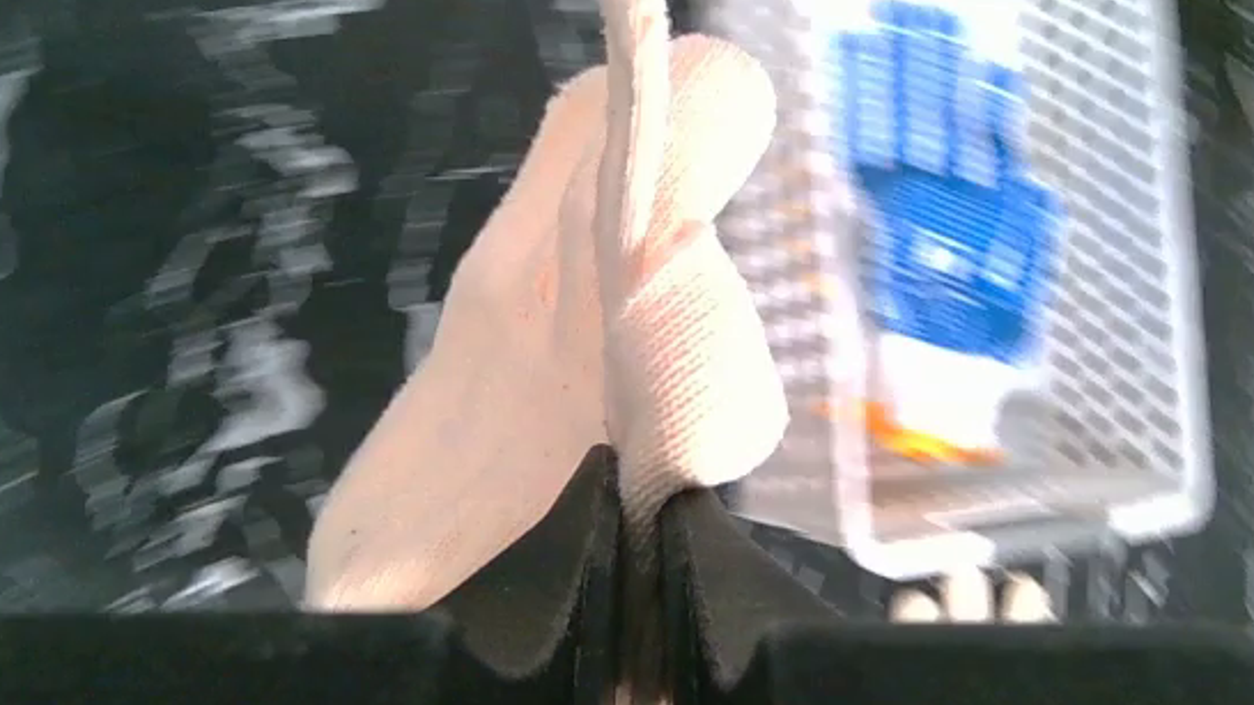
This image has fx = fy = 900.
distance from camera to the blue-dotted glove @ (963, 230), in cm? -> Looks like 41 cm.
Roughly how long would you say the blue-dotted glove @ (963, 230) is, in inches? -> 7 in.
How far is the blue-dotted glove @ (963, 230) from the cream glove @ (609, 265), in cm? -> Somewhere around 32 cm.
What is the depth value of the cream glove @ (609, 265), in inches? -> Estimated at 5 in.
